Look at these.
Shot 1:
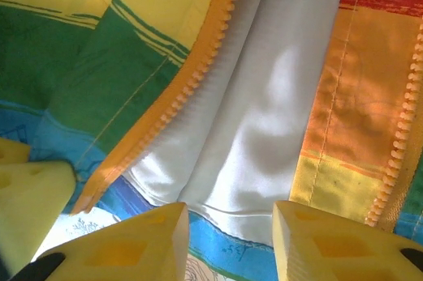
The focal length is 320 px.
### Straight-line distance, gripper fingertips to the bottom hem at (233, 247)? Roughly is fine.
Estimated at 6 cm.

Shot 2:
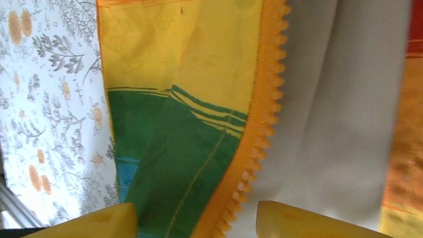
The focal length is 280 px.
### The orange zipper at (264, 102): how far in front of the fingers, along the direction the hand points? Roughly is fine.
Still 1 cm.

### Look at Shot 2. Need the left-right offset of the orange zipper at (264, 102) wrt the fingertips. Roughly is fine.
2 cm right to line up with the orange zipper at (264, 102).

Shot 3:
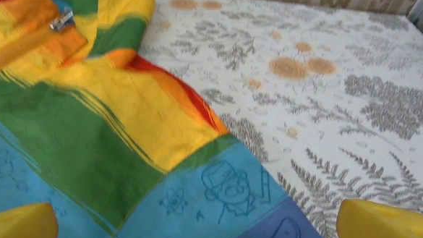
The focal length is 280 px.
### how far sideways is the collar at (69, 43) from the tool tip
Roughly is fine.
Maybe 12 cm left.

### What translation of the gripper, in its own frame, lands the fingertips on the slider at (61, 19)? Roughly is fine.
Should be 13 cm left, 3 cm up and 22 cm forward.

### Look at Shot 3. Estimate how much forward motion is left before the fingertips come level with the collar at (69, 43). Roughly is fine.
Roughly 21 cm.

